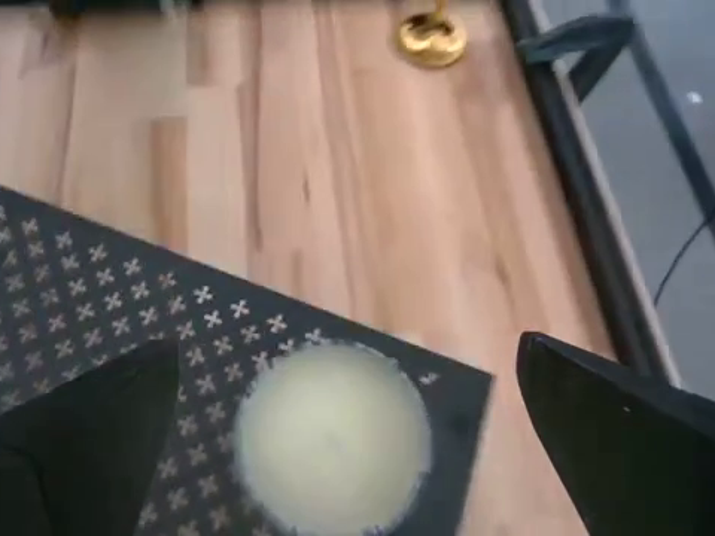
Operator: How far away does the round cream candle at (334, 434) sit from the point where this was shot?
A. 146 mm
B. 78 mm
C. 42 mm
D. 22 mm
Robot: A
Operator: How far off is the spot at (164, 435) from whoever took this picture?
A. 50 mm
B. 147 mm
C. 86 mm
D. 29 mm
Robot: C
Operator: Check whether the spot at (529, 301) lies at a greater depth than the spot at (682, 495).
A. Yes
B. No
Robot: A
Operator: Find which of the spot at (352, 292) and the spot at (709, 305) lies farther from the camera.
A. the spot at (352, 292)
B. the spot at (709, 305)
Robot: B
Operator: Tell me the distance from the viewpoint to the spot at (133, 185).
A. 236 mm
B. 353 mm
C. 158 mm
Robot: B
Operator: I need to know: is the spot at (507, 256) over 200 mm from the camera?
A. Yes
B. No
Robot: A
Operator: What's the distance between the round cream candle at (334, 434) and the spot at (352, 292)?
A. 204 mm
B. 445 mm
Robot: A
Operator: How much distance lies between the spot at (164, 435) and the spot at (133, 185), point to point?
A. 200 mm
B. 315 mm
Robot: B
